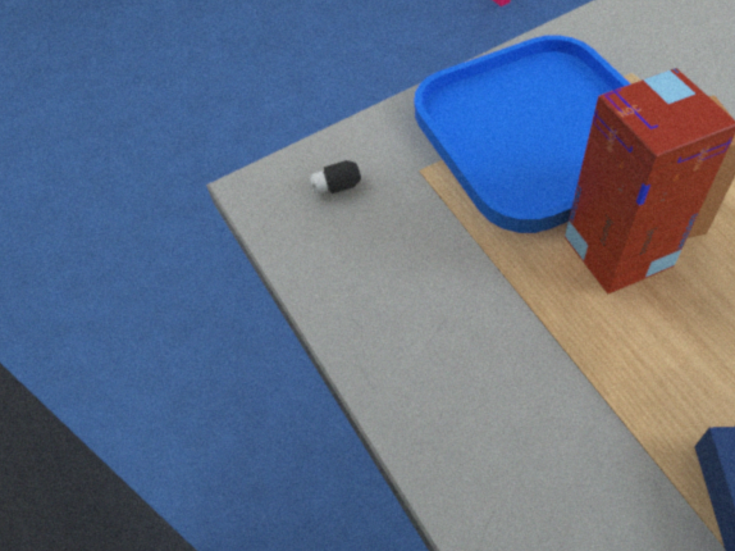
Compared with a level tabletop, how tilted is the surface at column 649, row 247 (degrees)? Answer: approx. 90°
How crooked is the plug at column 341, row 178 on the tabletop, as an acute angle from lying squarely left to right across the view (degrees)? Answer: approx. 19°
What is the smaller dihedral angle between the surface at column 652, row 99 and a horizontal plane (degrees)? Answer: approx. 0°
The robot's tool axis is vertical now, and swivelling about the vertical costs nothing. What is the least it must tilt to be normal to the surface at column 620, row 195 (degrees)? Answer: approx. 90°
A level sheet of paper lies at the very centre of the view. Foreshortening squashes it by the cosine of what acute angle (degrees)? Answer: approx. 34°
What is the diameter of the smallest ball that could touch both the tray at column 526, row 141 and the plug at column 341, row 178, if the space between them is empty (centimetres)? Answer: approx. 7 cm
